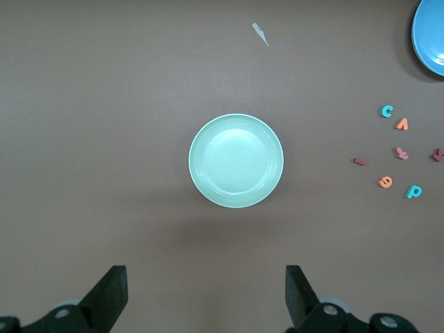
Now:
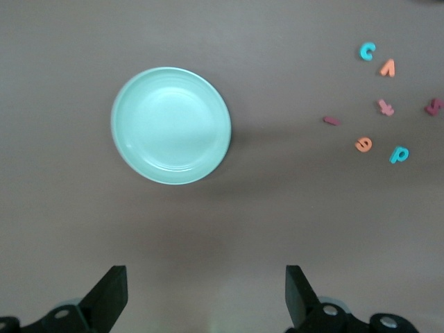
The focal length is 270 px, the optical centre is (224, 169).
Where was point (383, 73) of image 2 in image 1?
[399, 127]
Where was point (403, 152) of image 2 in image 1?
[417, 190]
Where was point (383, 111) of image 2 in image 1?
[400, 156]
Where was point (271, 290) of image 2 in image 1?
hidden
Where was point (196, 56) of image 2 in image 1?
[259, 107]
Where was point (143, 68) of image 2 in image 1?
[217, 113]
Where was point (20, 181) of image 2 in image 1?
[98, 199]
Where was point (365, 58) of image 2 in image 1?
[386, 116]
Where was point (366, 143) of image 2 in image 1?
[388, 180]
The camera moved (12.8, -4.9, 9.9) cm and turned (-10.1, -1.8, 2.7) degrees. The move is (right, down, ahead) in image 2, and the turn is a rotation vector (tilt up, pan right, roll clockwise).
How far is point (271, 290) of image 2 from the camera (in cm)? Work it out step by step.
In image 1: hidden, so can't triangulate
Depth ≈ 58.3 cm
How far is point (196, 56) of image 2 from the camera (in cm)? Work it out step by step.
In image 1: (259, 107)
Lens distortion: small
With the camera's turn undone = (259, 107) rotated by (10.1, 1.8, -2.7) degrees = (266, 52)
Shift in x = 266 - 196 = 70 px
Pixels from centre = 266 - 224 = 42 px
Depth = (focal length × move right - pixels from centre × move ahead) / shift = (270 × 12.8 - 42 × 9.9) / 70 = (3456 - 415.8) / 70 = 3040.2 / 70 = 43.4 cm
